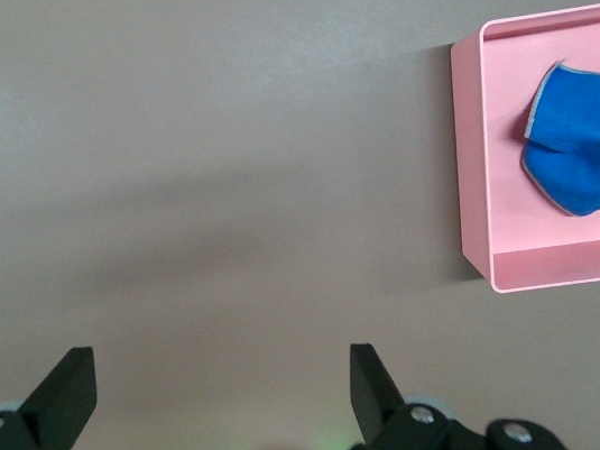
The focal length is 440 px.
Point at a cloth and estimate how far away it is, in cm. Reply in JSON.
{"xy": [571, 152], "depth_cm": 54.4}
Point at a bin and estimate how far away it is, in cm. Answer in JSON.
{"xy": [471, 159], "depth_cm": 55.0}
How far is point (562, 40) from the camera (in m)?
0.565
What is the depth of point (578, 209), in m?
0.568
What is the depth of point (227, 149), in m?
0.607
